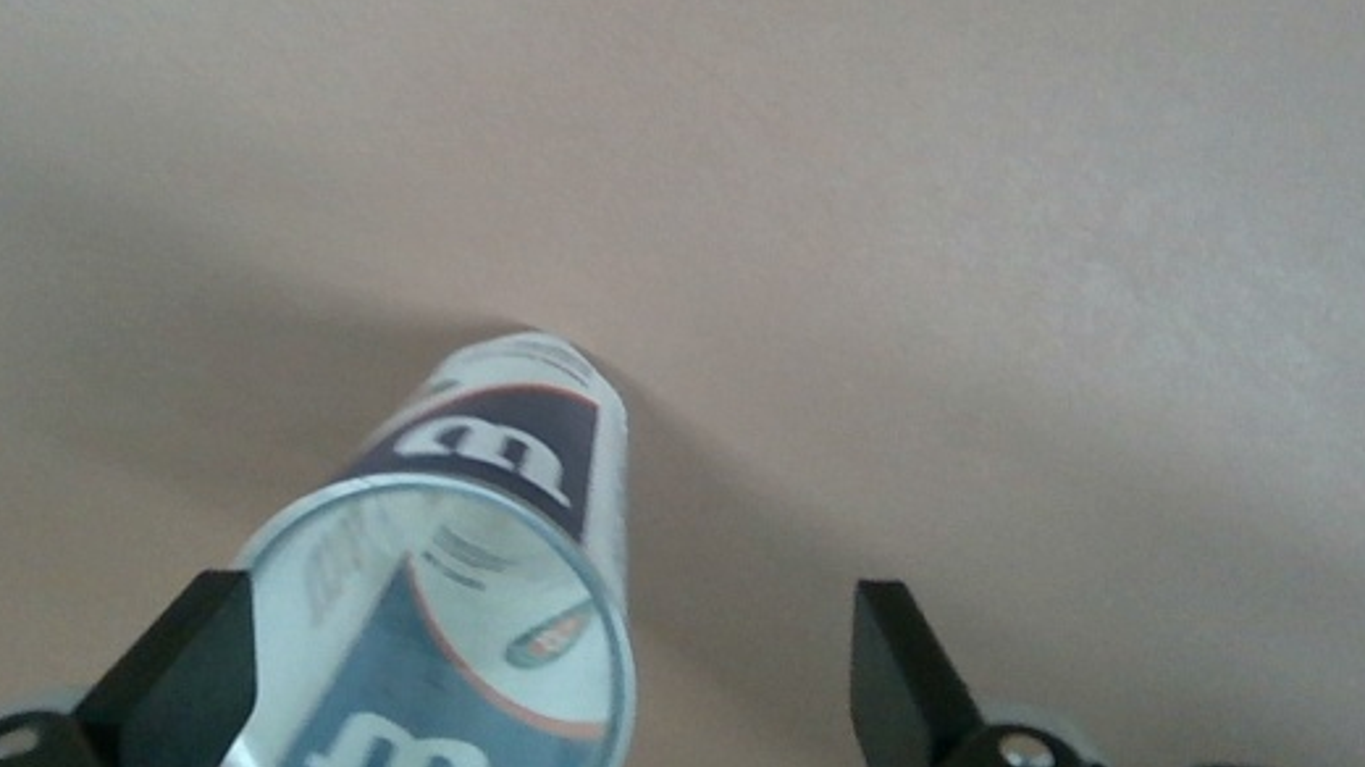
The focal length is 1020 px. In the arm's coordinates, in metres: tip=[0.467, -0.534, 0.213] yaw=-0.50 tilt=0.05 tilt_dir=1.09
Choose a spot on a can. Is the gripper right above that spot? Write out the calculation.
Can: at (513, 460)
Going straight down, the gripper lands at: (565, 579)
Offset right in the image ≈ -0.012 m
Offset up in the image ≈ 0.016 m
Image right, in the arm's axes = (cos(yaw), sin(yaw)) = (cos(-0.50), sin(-0.50)) = (0.878, -0.479)
Image up, in the arm's axes = (-sin(yaw), cos(yaw)) = (0.479, 0.878)
Move = offset right · image right + offset up · image up = -0.012 · (0.878, -0.479) + 0.016 · (0.479, 0.878) = (-0.003, 0.020) m
Goal = tip + move = (0.467, -0.534) + (-0.003, 0.020) = (0.464, -0.514) m
Length of the move = √((-0.003)² + 0.020²) = 0.02022 m
Lined up (within 0.02 m)? 0.02022 ≥ 0.02, so no
